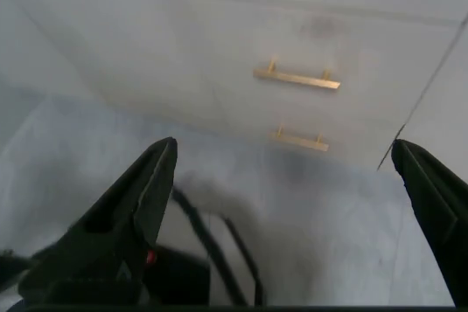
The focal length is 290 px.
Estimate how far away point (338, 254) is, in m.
0.734
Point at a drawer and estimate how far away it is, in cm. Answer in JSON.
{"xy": [380, 54], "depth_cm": 38.3}
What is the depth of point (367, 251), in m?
0.716
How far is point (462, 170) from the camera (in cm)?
56.9
